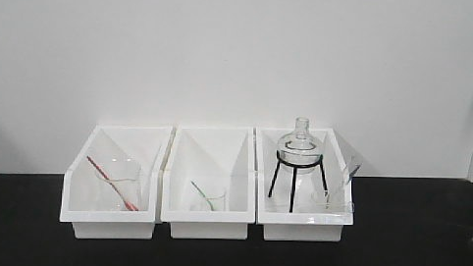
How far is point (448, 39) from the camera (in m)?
0.897
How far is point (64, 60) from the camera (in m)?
0.922
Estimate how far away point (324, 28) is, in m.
0.885
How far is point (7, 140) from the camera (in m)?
1.000
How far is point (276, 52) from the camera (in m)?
0.906
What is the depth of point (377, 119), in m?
0.958
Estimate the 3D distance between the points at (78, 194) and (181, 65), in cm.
30.3
